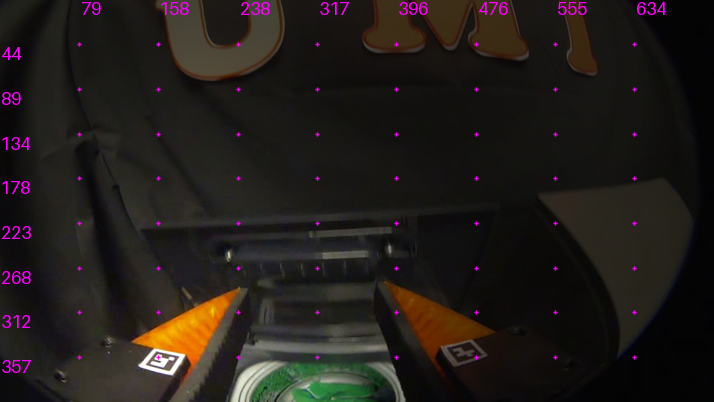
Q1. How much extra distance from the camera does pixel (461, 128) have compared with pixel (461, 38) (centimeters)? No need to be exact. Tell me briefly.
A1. Looks like 11 centimeters.

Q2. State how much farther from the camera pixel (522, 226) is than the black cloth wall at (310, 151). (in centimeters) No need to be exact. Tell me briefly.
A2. The gap is 9 centimeters.

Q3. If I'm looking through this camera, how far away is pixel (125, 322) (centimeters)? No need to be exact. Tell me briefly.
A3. Depth: 43 centimeters.

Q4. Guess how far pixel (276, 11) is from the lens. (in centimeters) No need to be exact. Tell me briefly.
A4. Looks like 35 centimeters.

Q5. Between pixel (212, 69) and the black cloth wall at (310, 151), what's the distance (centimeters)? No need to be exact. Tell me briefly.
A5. That's roughly 29 centimeters.

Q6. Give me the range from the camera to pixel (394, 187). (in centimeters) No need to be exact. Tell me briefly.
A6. Roughly 57 centimeters.

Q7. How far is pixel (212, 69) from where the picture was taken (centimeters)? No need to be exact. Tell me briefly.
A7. Roughly 41 centimeters from the viewpoint.

